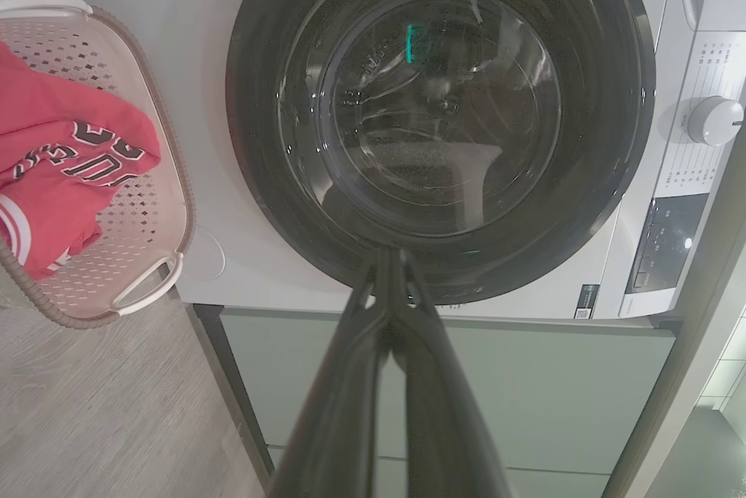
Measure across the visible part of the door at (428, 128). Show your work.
Physical span ≈ 48.8 cm
Opposite edges: (231, 128), (649, 128)
Span in the image = 649 - 231 = 418 px
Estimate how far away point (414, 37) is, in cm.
45.1
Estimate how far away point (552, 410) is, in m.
0.713
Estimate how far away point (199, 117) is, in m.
0.496
